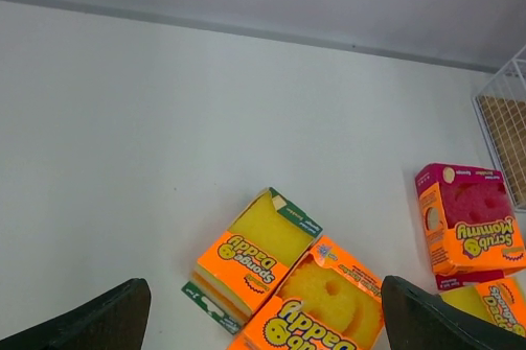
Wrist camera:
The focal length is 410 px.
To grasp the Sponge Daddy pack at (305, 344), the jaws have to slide right.
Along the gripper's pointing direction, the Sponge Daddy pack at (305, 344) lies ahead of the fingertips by 3.2 in.
